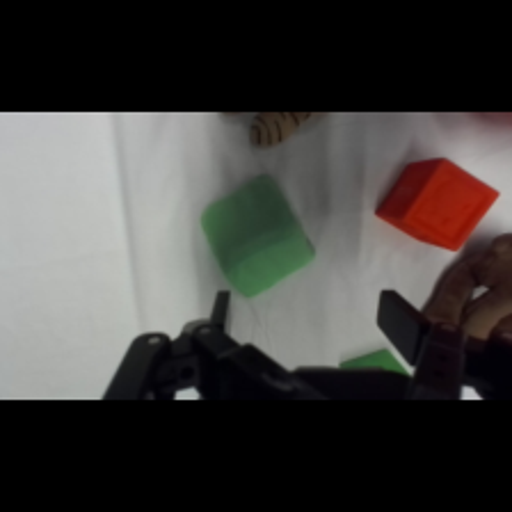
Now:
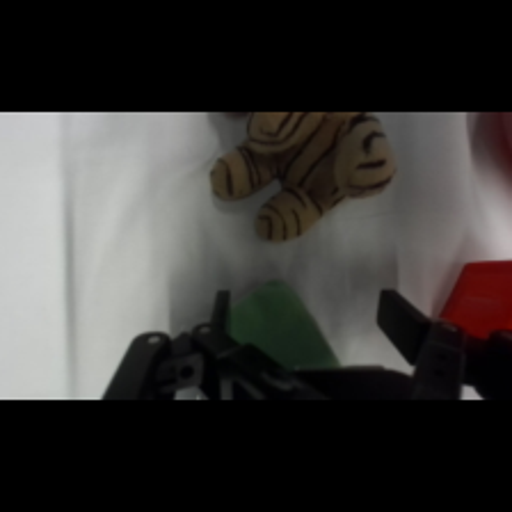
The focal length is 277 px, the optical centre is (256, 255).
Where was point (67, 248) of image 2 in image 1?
[118, 147]
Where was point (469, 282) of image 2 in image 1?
[405, 176]
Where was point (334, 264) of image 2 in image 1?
[309, 161]
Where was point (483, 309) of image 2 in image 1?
[405, 193]
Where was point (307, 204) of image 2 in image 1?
[287, 114]
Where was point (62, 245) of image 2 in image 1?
[115, 146]
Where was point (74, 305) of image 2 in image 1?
[128, 189]
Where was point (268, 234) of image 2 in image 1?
[259, 137]
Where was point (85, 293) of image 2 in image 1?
[135, 181]
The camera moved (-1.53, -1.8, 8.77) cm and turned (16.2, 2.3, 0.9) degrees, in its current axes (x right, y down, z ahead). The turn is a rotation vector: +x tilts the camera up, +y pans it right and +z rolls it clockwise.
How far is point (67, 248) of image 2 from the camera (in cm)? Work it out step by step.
Match in image 1: (118, 147)
Lens distortion: small
Without the rotation = (118, 147) rotated by (-16.2, -2.3, -0.9) degrees = (112, 231)
Parallax in x = 112 − 67 = 45 px
Pixels from centre = 112 − 256 = -144 px
Depth = (focal length × move right − pixels from centre × move ahead) / parallax = (277 × (-1.53) − (-144) × 8.77) / 45 = (-423.81 − (-1262.88)) / 45 = 839.07 / 45 = 18.6 cm
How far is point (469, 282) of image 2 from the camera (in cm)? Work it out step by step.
Match in image 1: (405, 176)
Lens distortion: small
Without the rotation = (405, 176) rotated by (-16.2, -2.3, -0.9) degrees = (385, 255)
Parallax in x = 385 − 469 = -84 px
Pixels from centre = 385 − 256 = 129 px
Depth = (focal length × move right − pixels from centre × move ahead) / parallax = (277 × (-1.53) − 129 × 8.77) / (-84) = (-423.81 − 1131.33) / (-84) = -1555.14 / (-84) = 18.5 cm
